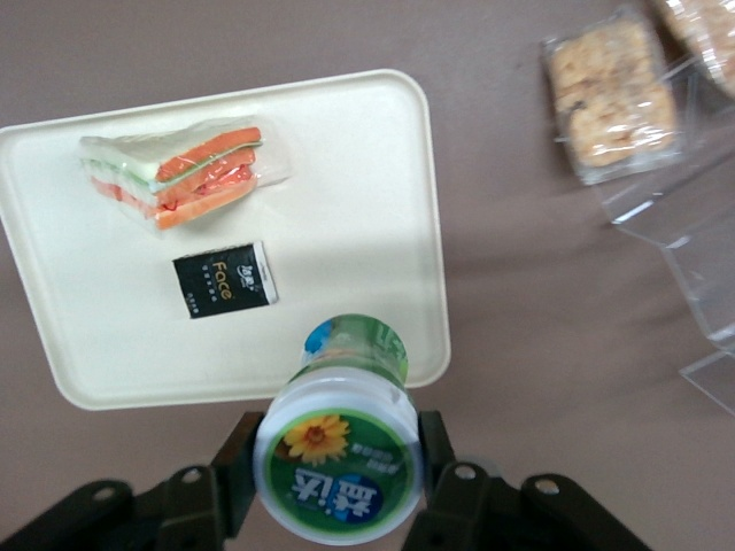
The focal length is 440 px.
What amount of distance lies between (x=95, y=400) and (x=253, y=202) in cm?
26.6

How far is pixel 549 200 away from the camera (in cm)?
36.0

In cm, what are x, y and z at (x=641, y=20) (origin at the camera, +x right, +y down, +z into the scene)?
(19.7, -18.8, 32.1)

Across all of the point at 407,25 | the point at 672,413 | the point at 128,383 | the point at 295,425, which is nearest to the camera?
the point at 295,425

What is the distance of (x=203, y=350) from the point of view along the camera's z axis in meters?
0.42

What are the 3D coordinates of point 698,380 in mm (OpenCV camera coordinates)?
(289, 93, 388)

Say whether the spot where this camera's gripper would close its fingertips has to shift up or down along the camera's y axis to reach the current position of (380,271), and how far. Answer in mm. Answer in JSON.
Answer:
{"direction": "up", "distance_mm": 57}

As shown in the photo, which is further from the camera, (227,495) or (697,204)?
(697,204)

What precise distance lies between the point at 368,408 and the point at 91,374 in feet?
1.37

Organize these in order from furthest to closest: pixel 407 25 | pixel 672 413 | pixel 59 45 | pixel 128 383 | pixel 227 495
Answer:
1. pixel 128 383
2. pixel 672 413
3. pixel 59 45
4. pixel 407 25
5. pixel 227 495

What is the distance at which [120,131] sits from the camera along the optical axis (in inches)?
14.66

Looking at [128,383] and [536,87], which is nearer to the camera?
[536,87]

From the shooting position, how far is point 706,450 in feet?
1.33

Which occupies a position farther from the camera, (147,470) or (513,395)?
(147,470)

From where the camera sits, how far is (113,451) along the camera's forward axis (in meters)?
0.46

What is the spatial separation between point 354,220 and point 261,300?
0.337ft

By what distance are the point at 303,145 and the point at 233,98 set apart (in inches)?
2.64

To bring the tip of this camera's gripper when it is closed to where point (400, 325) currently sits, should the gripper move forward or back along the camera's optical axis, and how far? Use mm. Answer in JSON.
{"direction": "forward", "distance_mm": 241}

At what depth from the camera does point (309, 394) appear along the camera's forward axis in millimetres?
133

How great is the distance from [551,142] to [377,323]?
23.5cm

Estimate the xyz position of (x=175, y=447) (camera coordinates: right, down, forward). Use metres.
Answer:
(-0.202, 0.175, 0.449)

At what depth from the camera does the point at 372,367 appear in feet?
0.49

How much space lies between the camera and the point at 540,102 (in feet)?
1.12

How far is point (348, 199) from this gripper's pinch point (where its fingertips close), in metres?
0.25

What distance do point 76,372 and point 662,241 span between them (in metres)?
0.55

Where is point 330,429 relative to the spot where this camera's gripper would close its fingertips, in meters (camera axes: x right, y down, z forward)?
(-0.003, -0.007, -0.023)

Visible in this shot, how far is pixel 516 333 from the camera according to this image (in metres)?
0.39
